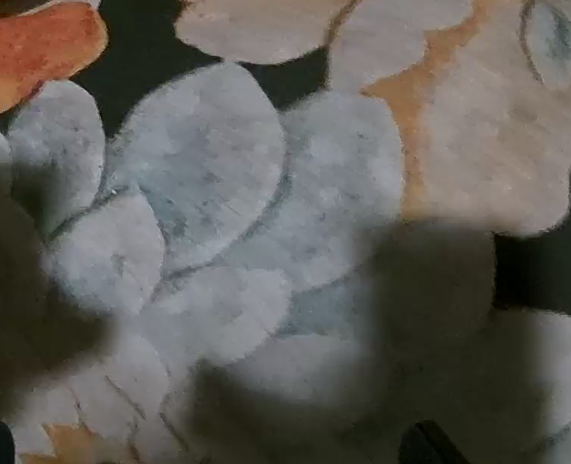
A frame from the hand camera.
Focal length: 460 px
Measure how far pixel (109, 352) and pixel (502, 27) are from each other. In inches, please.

10.8 inches

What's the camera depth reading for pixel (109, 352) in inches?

7.6 inches

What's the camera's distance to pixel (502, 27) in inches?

9.1 inches

